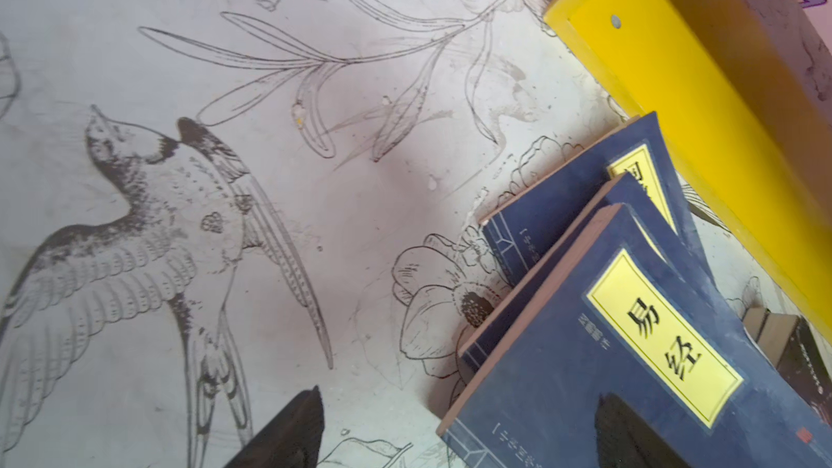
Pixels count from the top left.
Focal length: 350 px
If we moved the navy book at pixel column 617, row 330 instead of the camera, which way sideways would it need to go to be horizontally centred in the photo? Left
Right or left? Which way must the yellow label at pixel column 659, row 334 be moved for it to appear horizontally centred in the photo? Left
